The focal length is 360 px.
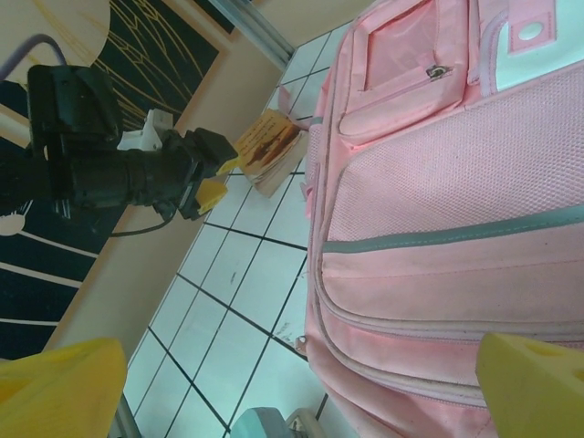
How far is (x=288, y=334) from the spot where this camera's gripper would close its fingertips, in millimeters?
279

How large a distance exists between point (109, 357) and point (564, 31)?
0.278 metres

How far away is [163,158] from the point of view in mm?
379

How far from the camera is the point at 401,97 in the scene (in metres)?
0.284

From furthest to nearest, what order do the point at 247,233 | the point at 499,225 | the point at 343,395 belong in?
the point at 247,233 → the point at 343,395 → the point at 499,225

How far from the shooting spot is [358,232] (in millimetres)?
259

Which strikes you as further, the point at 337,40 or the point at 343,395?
the point at 337,40

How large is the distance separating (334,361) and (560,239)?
0.481 feet

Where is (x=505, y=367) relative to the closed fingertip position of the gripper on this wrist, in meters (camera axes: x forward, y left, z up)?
(-0.012, -0.047, 0.002)

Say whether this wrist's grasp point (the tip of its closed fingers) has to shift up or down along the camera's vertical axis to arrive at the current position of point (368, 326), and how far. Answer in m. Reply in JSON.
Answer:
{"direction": "down", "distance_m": 0.027}

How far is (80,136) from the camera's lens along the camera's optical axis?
31.9 cm

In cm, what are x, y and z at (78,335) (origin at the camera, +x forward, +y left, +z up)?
(62.0, 36.9, -19.5)

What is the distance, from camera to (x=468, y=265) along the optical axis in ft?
0.616

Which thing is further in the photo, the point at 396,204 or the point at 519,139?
the point at 396,204

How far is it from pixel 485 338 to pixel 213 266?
0.482m

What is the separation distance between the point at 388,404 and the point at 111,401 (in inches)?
6.12

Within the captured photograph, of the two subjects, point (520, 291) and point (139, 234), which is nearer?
point (520, 291)

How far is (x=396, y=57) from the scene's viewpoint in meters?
0.321

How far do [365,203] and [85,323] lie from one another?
1.893 ft

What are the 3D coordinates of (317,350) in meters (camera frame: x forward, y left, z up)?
(0.252, -0.018, -0.090)

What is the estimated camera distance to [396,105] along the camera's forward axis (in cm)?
28.3

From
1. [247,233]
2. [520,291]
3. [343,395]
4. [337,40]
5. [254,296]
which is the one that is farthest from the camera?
[337,40]

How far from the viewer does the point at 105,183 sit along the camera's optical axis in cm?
33.2

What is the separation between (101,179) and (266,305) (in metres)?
0.213

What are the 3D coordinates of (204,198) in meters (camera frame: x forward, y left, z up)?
(0.449, 0.108, 0.030)

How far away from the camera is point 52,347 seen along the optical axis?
59.7cm

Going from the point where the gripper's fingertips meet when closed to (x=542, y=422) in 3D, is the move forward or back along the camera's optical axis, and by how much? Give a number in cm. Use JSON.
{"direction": "back", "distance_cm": 2.3}
